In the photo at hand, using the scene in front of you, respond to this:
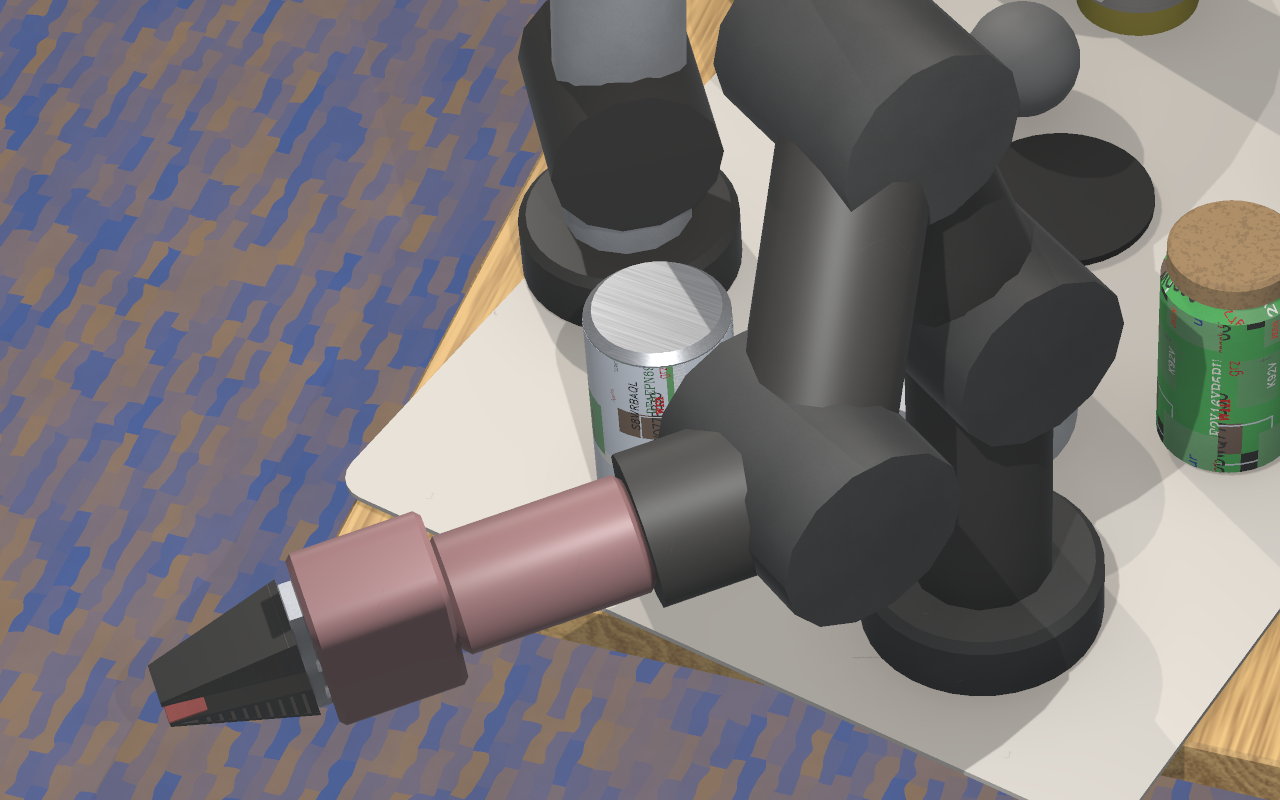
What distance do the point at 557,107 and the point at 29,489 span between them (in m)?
1.078

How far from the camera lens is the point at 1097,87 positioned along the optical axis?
230.9cm

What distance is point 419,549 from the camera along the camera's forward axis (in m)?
1.743

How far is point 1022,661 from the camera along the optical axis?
2015mm

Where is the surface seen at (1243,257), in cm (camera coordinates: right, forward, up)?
(26.5, 204.6, 6.3)

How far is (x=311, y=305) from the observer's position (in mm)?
3236

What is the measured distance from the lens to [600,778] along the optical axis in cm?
291.9

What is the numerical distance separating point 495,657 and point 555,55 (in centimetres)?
92.3

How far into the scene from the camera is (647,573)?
1.787 meters

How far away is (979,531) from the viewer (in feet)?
6.517

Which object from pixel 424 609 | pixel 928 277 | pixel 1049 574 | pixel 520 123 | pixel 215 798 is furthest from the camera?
pixel 520 123

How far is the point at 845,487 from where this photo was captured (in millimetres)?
1753

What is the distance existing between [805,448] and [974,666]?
27.8 cm

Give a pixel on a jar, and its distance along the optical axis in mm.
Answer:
(1221, 338), 2051 mm

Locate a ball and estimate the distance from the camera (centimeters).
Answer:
[1032, 52], 225.6 centimeters

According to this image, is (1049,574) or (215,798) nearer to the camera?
(1049,574)

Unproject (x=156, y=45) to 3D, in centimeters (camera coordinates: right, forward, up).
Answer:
(-35.8, 344.1, 26.2)

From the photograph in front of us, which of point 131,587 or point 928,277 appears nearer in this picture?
point 928,277

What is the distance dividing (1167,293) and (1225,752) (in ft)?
0.679
